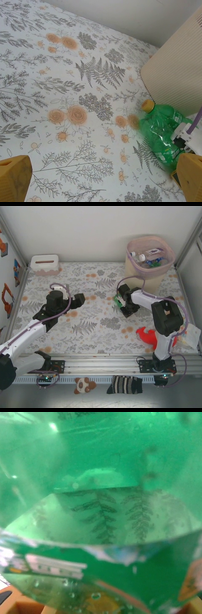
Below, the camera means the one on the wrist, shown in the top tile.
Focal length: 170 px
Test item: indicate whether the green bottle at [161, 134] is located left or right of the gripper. right
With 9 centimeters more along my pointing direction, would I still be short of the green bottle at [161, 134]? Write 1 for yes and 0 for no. 1
